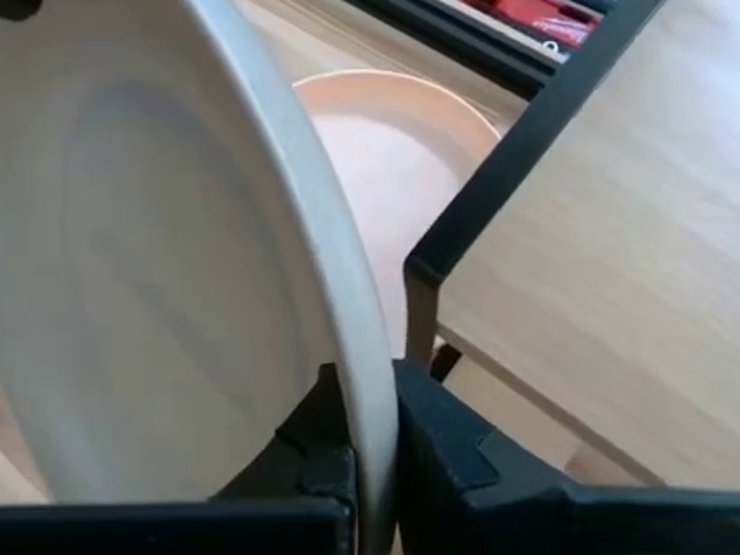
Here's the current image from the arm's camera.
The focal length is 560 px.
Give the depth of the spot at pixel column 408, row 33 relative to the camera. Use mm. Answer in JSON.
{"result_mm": 390}

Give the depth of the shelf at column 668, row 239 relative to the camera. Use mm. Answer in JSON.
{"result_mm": 177}

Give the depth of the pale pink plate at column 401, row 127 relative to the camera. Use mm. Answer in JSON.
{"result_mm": 363}

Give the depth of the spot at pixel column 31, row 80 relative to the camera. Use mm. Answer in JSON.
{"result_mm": 145}

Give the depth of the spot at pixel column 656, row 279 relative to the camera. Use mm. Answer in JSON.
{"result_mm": 173}

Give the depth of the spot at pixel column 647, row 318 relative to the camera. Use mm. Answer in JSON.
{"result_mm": 168}

